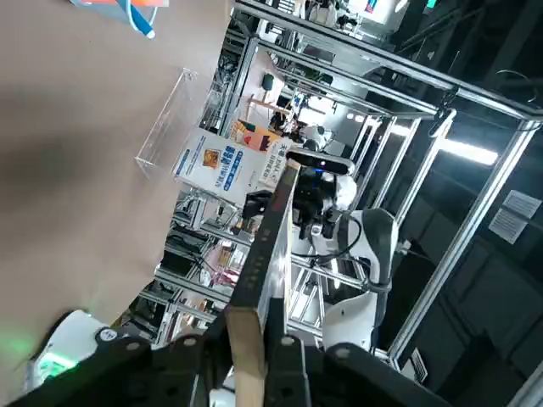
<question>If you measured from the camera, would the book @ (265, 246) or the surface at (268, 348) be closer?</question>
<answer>the surface at (268, 348)</answer>
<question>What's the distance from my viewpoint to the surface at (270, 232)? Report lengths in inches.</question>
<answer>Its depth is about 6.4 in.</answer>
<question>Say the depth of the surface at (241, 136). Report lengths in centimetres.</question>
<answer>The camera is 104.3 cm from the surface at (241, 136).</answer>
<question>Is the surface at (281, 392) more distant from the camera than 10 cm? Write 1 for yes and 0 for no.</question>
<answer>0</answer>
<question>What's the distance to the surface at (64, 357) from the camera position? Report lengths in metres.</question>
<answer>0.747 m, roughly.</answer>
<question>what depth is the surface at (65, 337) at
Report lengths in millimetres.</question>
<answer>It's 774 mm away.</answer>
